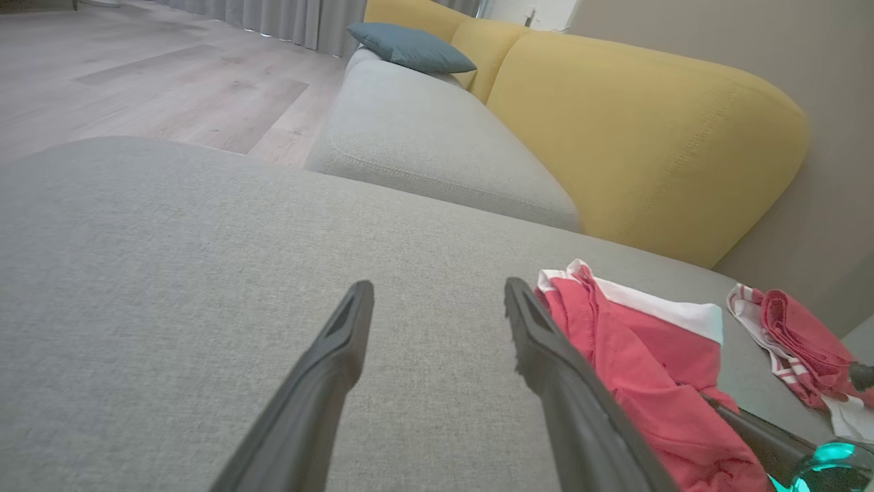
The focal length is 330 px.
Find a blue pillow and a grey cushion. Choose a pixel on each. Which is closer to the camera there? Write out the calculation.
Blue pillow: at (407, 46), depth ≈ 145.9 cm
Grey cushion: at (186, 251), depth ≈ 22.6 cm
Compare the depths: 22.6 < 145.9
Answer: grey cushion
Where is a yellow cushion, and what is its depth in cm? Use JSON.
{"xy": [666, 135], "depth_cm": 60.3}
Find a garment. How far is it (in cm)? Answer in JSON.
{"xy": [623, 344], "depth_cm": 21.0}
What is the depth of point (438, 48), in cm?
155.9
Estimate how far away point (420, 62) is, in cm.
147.7
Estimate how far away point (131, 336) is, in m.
0.169
